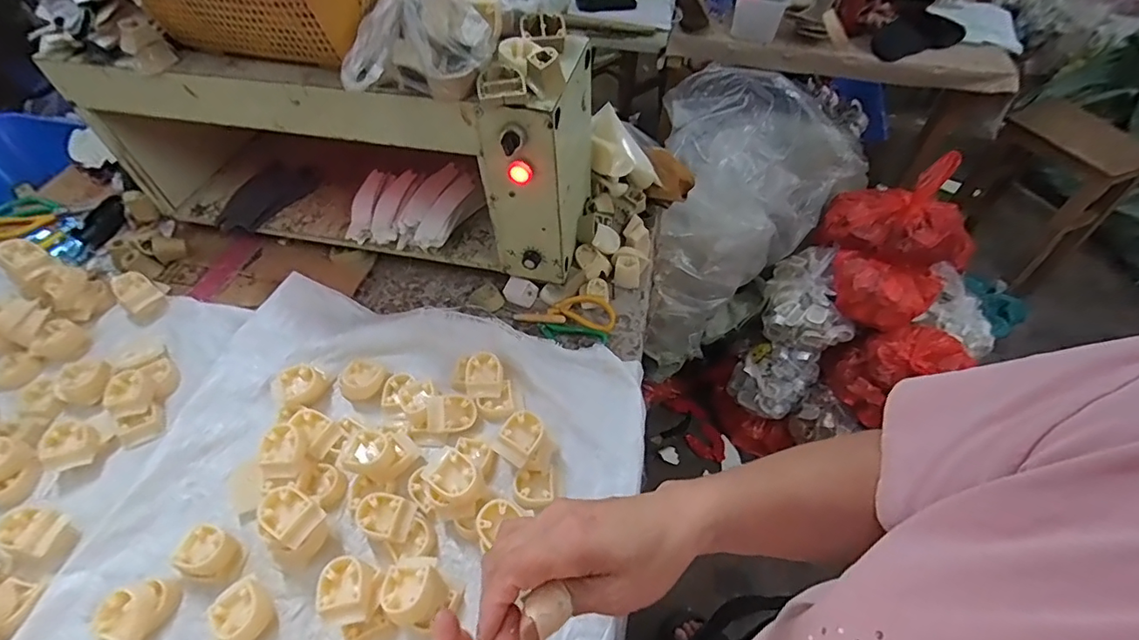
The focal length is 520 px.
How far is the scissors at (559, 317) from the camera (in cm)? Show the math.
Edge pixels: (513, 316), (617, 323)
True size across the view ≈ 15.6 cm
Size in the image = √((617 - 513)² + (323 - 316)²) = 104 px
Distance from the camera = focal length · true size / size in the image = 520 · 15.6 / 104 = 78.0 cm
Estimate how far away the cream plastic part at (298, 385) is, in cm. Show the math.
Edge pixels: (272, 386), (329, 385)
True size across the view ≈ 7.7 cm
Size in the image = √((329 - 272)² + (386 - 385)²) = 57 px
Distance from the camera = focal length · true size / size in the image = 520 · 7.7 / 57 = 70.2 cm
